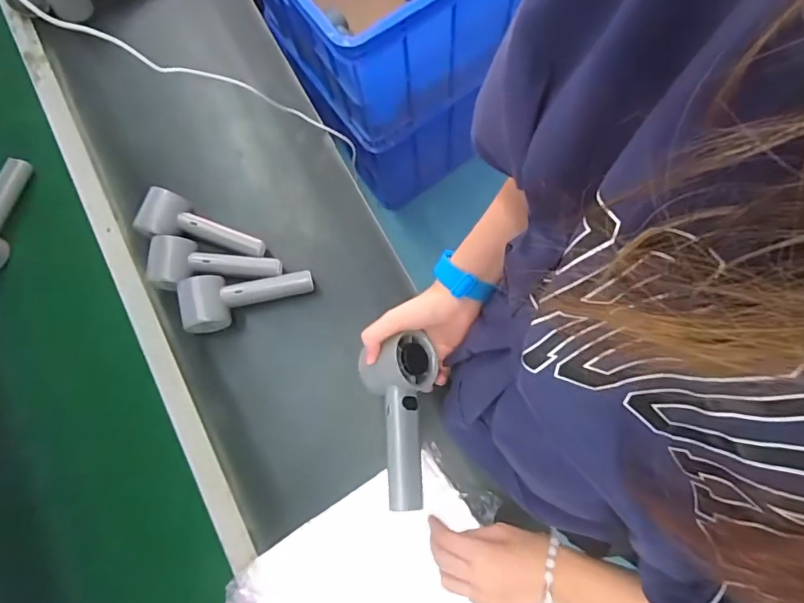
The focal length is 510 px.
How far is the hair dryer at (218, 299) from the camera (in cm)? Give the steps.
Edges: (179, 307), (315, 288)
Physical size ≈ 17.0 cm
Apparent size = √((315 - 179)² + (307 - 288)²) = 137 px
Distance from the camera = focal length × physical size / apparent size = 510 × 17.0 / 137 = 63.3 cm
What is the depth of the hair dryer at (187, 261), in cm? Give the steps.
Edges: (147, 263), (281, 263)
Physical size ≈ 17.0 cm
Apparent size = 281 - 147 = 134 px
Distance from the camera = focal length × physical size / apparent size = 510 × 17.0 / 134 = 64.7 cm
